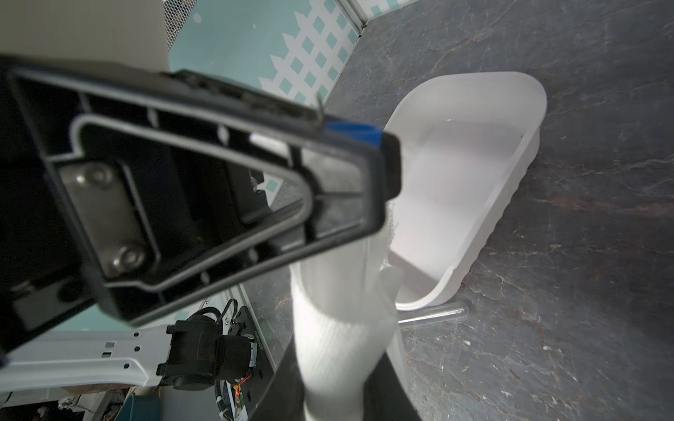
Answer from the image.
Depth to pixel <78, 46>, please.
6.9 centimeters
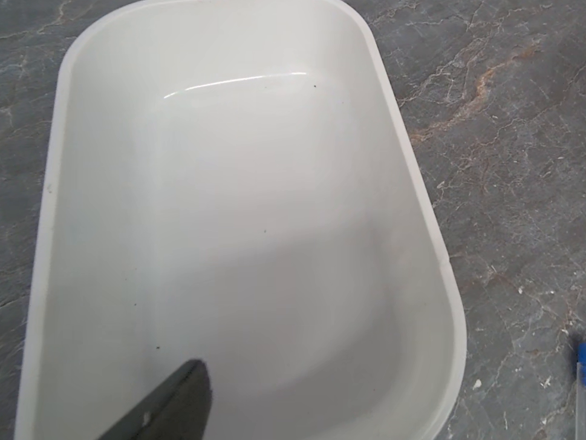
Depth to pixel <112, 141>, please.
24.3 centimeters
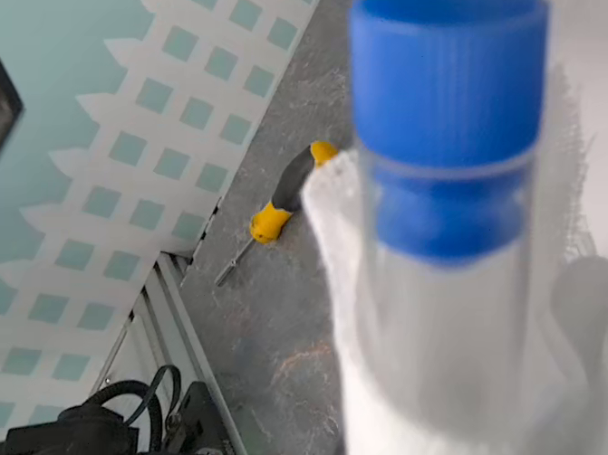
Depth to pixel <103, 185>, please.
72.4 centimeters
